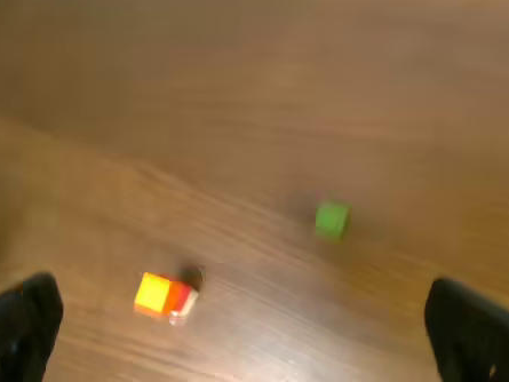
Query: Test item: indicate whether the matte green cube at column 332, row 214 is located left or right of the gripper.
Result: right
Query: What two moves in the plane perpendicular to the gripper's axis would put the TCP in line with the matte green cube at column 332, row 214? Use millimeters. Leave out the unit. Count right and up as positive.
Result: (84, -128)
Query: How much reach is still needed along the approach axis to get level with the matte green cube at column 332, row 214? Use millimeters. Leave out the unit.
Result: 232
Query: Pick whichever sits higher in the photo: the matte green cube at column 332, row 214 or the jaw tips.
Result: the matte green cube at column 332, row 214
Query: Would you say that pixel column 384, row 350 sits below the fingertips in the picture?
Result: yes
